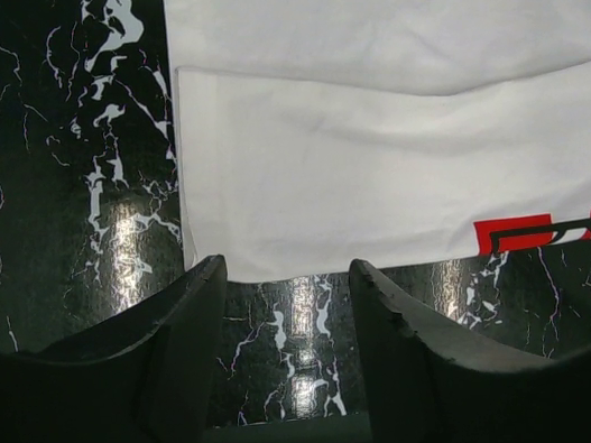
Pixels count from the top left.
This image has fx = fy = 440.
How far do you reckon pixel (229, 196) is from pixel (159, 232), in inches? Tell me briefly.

Pixel (229, 196) and pixel (159, 232) sit about 2.1 in from each other.

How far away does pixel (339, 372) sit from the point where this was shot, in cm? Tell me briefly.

In this image, the depth of pixel (339, 372) is roughly 33.6 cm.

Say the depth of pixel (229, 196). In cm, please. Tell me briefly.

The camera sees pixel (229, 196) at a depth of 31.0 cm.

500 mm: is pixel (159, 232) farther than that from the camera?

Nope.

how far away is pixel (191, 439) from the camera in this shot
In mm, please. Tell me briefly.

From where the picture was taken, pixel (191, 439) is about 103 mm away.

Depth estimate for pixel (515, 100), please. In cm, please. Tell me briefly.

Measured from the camera, pixel (515, 100) is 34.6 cm away.

